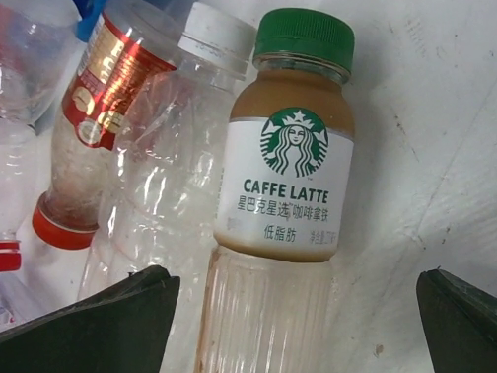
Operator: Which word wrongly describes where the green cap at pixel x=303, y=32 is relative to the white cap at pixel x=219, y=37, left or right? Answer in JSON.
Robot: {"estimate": "left"}
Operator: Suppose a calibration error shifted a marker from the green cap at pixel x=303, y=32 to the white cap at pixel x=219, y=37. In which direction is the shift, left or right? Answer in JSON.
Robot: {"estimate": "left"}
